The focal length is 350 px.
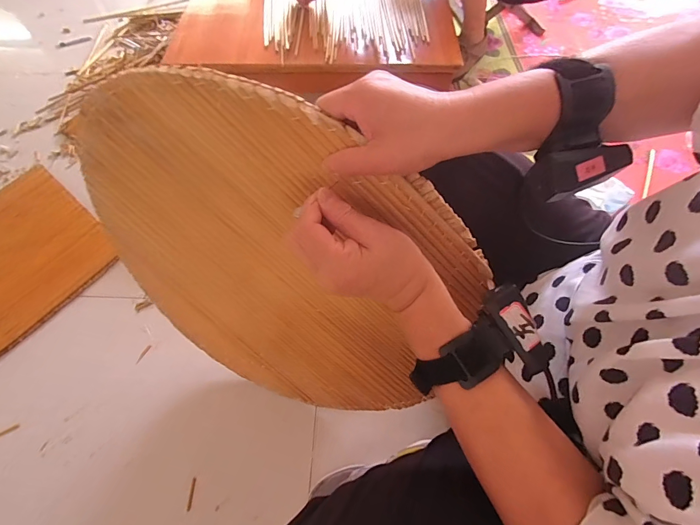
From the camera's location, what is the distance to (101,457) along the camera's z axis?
678 millimetres

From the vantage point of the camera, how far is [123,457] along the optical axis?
0.68 metres

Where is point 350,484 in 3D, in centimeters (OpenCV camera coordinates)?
(0.1, 20.6, 32.6)

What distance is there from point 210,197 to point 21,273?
2.605ft

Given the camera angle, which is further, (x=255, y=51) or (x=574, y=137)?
(x=255, y=51)

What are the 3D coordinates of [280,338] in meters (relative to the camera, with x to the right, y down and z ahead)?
(-0.111, 0.121, 0.559)

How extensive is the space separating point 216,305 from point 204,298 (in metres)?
0.02

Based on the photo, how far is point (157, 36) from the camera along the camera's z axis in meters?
1.28

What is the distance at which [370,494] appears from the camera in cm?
32.4

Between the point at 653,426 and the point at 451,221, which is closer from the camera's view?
the point at 653,426

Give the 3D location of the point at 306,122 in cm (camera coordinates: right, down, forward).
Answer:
(-3.5, -11.1, 27.8)

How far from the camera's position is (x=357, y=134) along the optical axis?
0.28 metres

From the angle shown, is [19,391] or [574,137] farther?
[19,391]

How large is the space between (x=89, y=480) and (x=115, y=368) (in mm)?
203

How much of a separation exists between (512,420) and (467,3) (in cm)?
119.2

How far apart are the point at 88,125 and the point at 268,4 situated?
0.73 m

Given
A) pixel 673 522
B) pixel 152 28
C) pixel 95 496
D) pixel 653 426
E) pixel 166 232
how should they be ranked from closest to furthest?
pixel 673 522 → pixel 653 426 → pixel 166 232 → pixel 95 496 → pixel 152 28

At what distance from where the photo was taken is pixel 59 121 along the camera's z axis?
1.08 metres

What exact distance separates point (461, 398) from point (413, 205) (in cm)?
15.8

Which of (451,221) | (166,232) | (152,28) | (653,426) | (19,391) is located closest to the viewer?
(653,426)

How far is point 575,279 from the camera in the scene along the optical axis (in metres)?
0.36

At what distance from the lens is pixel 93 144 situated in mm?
410

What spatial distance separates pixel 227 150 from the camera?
333mm
